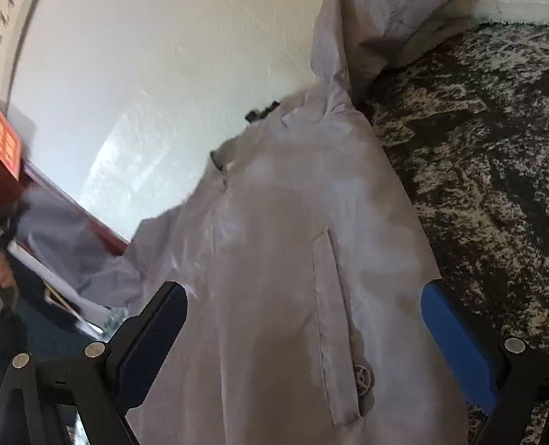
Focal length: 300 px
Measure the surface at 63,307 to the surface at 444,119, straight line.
246.4 cm.
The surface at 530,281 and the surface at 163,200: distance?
103.9 cm.
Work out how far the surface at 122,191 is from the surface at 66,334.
182.0 cm.
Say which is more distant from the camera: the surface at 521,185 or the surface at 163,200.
The surface at 163,200.
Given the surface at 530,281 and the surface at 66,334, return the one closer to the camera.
The surface at 530,281.
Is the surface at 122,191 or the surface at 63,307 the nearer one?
The surface at 122,191.
